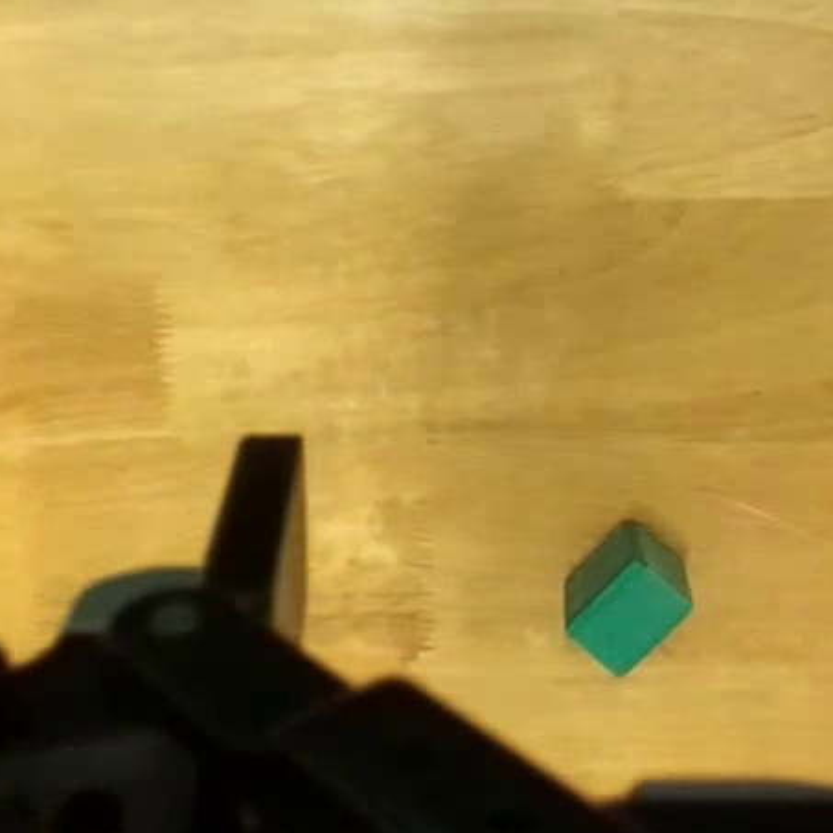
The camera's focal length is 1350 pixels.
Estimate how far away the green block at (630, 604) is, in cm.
42.6
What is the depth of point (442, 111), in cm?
40.8
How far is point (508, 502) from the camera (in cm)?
43.6
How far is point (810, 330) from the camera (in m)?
0.41
